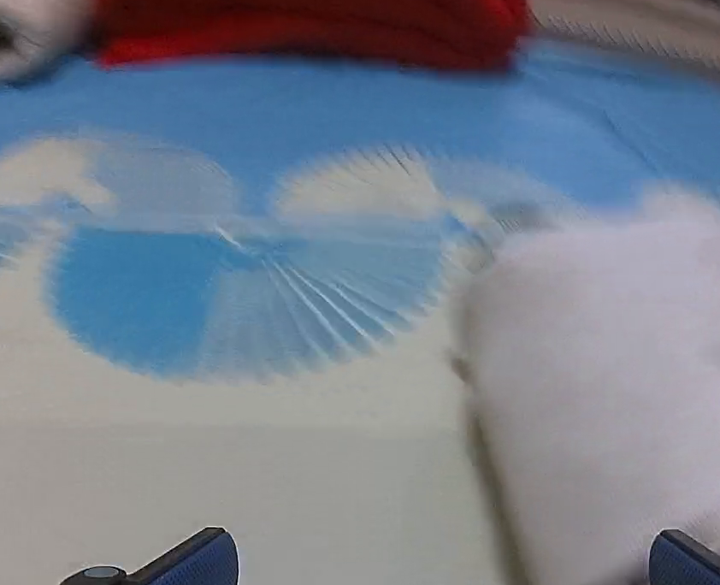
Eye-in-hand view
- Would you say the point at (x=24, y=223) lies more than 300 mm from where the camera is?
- yes
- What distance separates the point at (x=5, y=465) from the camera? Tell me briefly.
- Somewhere near 259 mm.
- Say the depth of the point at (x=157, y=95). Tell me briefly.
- Depth: 675 mm.
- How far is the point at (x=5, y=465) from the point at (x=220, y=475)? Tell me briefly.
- Estimated: 107 mm.
